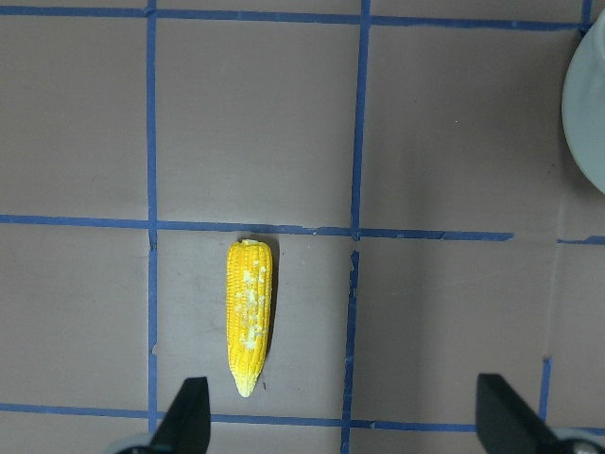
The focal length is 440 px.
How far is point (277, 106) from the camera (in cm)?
49.9
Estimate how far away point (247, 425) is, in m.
0.546
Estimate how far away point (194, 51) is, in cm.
49.3
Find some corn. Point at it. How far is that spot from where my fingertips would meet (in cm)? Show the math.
Where the fingertips would meet: pixel (339, 386), depth ≈ 16.0 cm
Corn: pixel (249, 257), depth ≈ 47.6 cm
Ahead = object depth − fingertip depth = 47.6 − 16.0 = 31.6 cm
Right of the fingertips ≈ -7.3 cm
Down from the fingertips ≈ -2.6 cm
Distance = √(ahead² + right² + down²) = √(31.6² + (-7.3)² + (-2.6)²) = 32.5 cm
